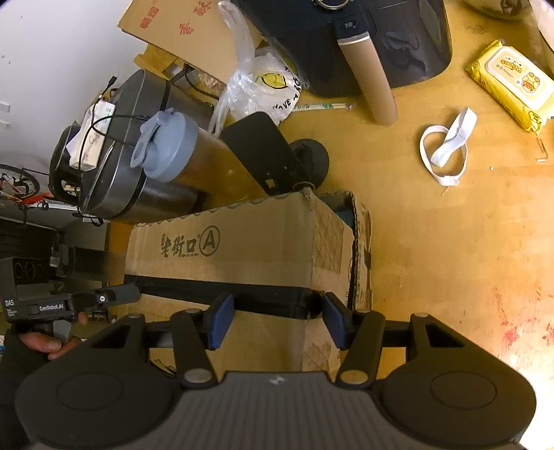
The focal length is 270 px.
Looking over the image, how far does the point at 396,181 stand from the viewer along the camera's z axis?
30.0 centimetres

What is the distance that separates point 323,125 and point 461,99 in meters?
0.207

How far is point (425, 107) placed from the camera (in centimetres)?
28.9

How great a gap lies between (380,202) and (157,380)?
1.014ft

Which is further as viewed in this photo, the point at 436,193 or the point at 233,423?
the point at 436,193

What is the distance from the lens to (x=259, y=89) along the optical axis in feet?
1.089

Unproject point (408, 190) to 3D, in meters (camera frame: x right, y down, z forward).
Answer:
(0.160, -0.044, 0.293)

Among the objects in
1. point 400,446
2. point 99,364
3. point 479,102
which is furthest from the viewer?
point 479,102

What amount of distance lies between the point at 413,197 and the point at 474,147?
0.368 ft

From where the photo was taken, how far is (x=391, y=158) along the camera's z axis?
0.998ft

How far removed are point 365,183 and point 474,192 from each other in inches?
5.60

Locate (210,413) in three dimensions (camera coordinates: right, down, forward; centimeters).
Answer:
(-1.4, 3.8, 4.2)

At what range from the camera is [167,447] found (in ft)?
0.103

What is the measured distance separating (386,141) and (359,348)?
0.303 meters

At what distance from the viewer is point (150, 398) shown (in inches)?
1.73

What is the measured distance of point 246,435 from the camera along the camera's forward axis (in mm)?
37

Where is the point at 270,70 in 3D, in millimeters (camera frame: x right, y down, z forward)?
(-9, -209, 317)

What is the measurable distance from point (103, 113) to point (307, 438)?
0.423 m

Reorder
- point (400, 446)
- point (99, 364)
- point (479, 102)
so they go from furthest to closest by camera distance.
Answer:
point (479, 102), point (99, 364), point (400, 446)

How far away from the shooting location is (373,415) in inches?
1.59

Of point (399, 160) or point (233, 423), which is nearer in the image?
point (233, 423)

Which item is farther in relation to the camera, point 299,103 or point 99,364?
point 299,103

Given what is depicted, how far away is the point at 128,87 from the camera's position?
0.314 metres
